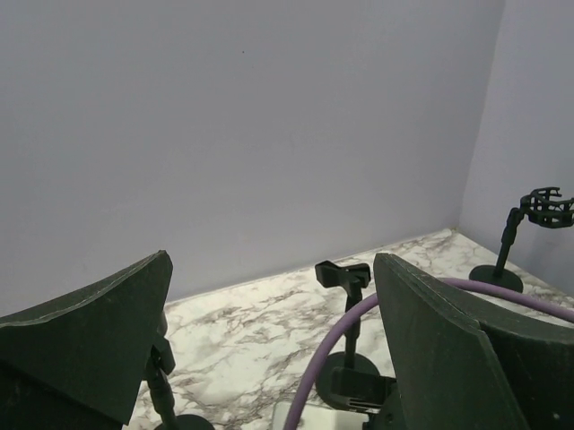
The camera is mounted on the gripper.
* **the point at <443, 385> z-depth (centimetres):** 8.6
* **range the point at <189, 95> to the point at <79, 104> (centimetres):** 17.6
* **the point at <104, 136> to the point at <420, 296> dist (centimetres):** 62.9
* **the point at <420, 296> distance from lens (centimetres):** 10.0
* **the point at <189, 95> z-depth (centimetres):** 62.0
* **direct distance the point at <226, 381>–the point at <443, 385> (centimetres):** 57.0
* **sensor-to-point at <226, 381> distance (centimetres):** 58.7
